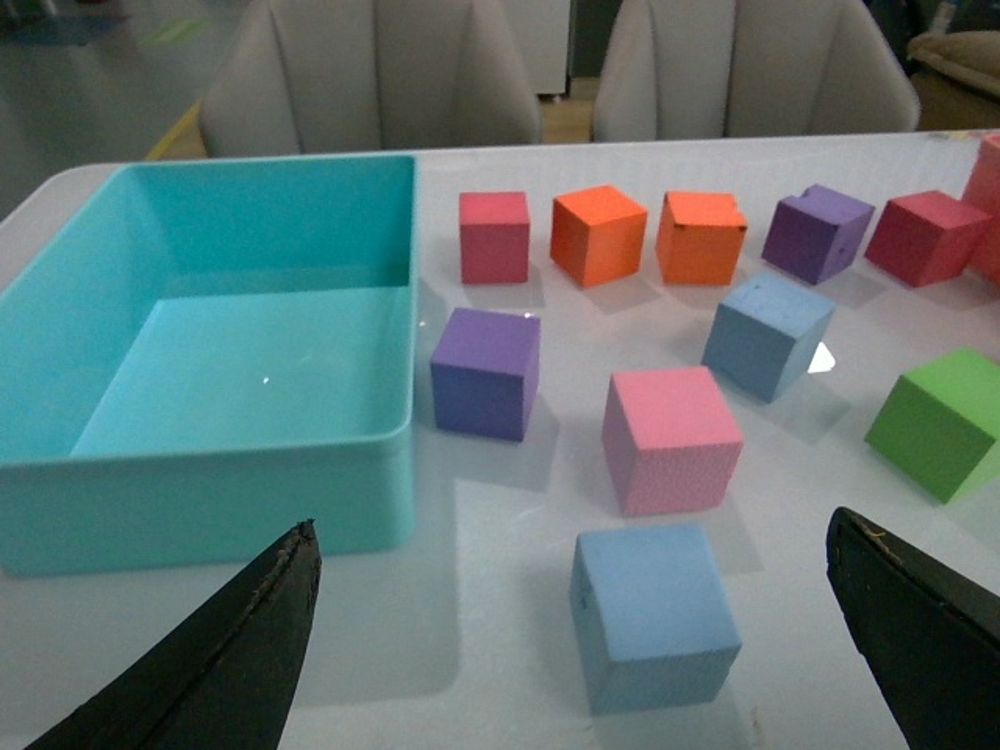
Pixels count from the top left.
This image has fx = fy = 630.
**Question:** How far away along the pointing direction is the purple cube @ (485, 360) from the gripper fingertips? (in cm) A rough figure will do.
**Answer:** 25cm

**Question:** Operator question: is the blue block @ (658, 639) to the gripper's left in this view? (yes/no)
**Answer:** No

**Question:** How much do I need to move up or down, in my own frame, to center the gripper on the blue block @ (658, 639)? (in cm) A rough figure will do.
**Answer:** Down by 14cm

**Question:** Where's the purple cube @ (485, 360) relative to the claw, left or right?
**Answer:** Left

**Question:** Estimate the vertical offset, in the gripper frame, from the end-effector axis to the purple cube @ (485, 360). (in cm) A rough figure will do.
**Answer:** Down by 11cm

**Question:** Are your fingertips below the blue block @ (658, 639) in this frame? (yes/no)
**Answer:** No

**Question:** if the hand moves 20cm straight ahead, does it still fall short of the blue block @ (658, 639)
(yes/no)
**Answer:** No

